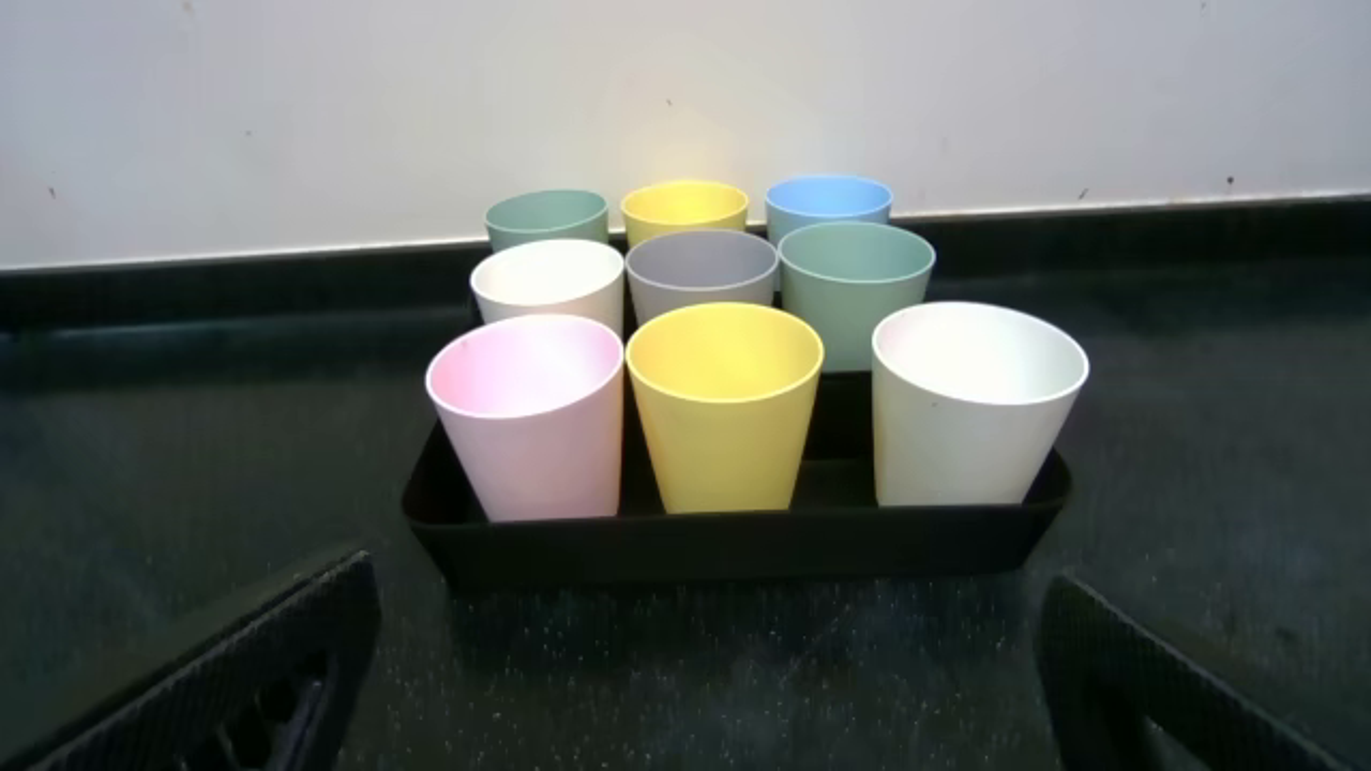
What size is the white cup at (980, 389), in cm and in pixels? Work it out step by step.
Actual size: about 8.3 cm
Opposite edges: (980, 305), (980, 502)
Size in pixels = 502 - 305 = 197 px
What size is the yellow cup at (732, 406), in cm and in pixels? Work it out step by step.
Actual size: about 6.6 cm
Opposite edges: (639, 410), (812, 403)
Size in pixels = sqrt((812 - 639)^2 + (410 - 403)^2) = 173 px
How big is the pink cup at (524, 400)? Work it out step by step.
Actual size: about 8.9 cm
Opposite edges: (524, 318), (524, 519)
Size in pixels = 519 - 318 = 201 px
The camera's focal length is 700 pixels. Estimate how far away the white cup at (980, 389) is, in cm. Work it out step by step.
Depth = focal length * actual size / size in pixels = 700 * 8.3 / 197 = 29.5 cm
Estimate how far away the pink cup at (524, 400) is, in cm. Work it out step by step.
Depth = focal length * actual size / size in pixels = 700 * 8.9 / 201 = 31.0 cm
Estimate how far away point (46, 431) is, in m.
0.43
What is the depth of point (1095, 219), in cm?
51.5
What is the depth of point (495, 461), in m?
0.26
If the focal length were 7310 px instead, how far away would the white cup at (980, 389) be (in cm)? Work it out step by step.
Depth = focal length * actual size / size in pixels = 7310 * 8.3 / 197 = 308.0 cm
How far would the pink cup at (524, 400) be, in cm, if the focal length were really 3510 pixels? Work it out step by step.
Depth = focal length * actual size / size in pixels = 3510 * 8.9 / 201 = 155.4 cm
